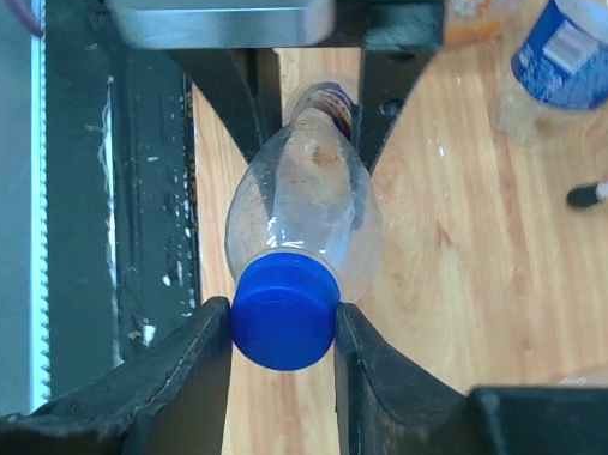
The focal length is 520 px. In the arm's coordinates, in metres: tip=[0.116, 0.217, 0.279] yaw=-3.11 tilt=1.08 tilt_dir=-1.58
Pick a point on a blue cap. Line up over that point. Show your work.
Blue cap: at (288, 290)
Going straight down, the gripper lands at: (282, 310)
Error right in the image ≈ 0.001 m
Error up in the image ≈ 0.004 m
Image right, in the arm's axes = (cos(yaw), sin(yaw)) = (cos(-3.11), sin(-3.11)) = (-1.000, -0.032)
Image up, in the arm's axes = (-sin(yaw), cos(yaw)) = (0.032, -1.000)
Move = error right * image right + error up * image up = 0.001 * (-1.000, -0.032) + 0.004 * (0.032, -1.000) = (-0.001, -0.004) m
Target = tip + move = (0.116, 0.217) + (-0.001, -0.004) = (0.115, 0.213) m
Distance to move = sqrt((-0.001)^2 + (-0.004)^2) = 0.004 m
Lined up before the move (within 0.02 m)? 0.004 < 0.02, so yes
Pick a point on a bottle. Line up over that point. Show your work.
Bottle: at (302, 238)
Going straight down, the gripper lands at: (282, 310)
Error right in the image ≈ 0.007 m
Error up in the image ≈ 0.022 m
Image right, in the arm's axes = (cos(yaw), sin(yaw)) = (cos(-3.11), sin(-3.11)) = (-1.000, -0.032)
Image up, in the arm's axes = (-sin(yaw), cos(yaw)) = (0.032, -1.000)
Move = error right * image right + error up * image up = 0.007 * (-1.000, -0.032) + 0.022 * (0.032, -1.000) = (-0.006, -0.022) m
Target = tip + move = (0.116, 0.217) + (-0.006, -0.022) = (0.110, 0.195) m
Distance to move = sqrt((-0.006)^2 + (-0.022)^2) = 0.023 m
Lined up before the move (within 0.02 m)? 0.023 >= 0.02, so no
